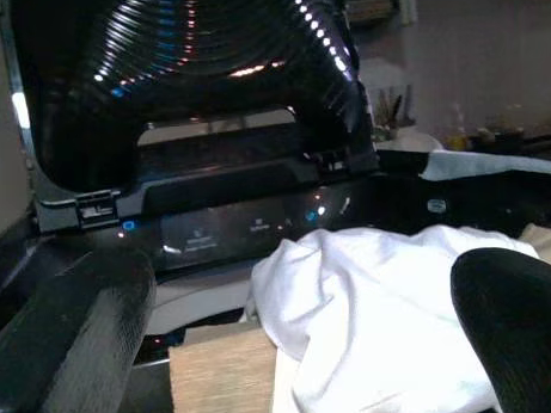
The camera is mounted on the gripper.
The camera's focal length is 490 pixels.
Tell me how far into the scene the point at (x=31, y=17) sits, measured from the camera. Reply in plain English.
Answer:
56.8 cm, roughly.
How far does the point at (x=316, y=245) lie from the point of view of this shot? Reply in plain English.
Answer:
Maybe 31.8 cm.
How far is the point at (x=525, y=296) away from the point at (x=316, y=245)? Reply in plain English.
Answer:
They're about 23.9 cm apart.
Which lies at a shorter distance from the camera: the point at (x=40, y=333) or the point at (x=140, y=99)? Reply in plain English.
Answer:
the point at (x=40, y=333)
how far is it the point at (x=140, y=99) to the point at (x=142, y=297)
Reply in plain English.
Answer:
My estimate is 51.4 cm.
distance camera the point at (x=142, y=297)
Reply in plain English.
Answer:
Roughly 9.6 cm.
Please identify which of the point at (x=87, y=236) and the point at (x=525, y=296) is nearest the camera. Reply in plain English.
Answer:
The point at (x=525, y=296) is closest.
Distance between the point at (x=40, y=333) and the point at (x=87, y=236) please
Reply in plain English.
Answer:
58.0 cm
